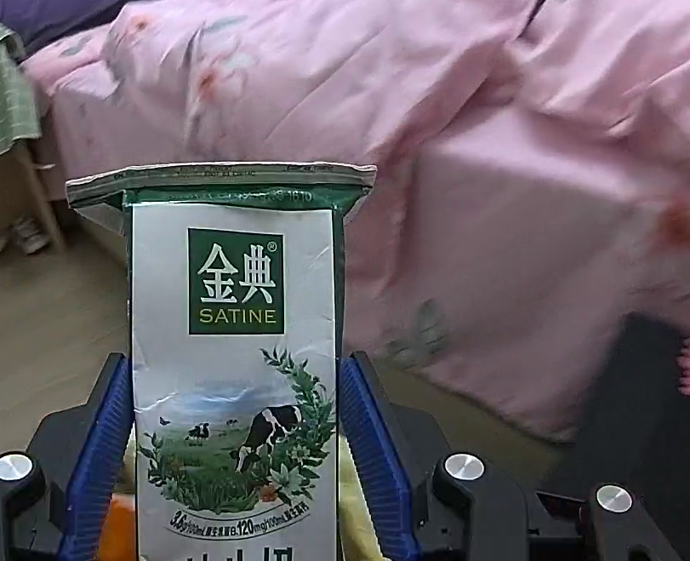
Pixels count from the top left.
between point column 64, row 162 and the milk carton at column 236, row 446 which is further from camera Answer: That would be point column 64, row 162.
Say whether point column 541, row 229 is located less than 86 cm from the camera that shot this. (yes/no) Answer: Yes
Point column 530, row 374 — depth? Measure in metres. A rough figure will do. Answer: Close to 0.45 m.
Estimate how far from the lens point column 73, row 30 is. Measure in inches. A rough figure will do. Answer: I'd say 56 in.
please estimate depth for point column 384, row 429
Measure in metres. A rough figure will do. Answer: Roughly 0.10 m from the viewpoint.
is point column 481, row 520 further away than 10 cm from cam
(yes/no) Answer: No
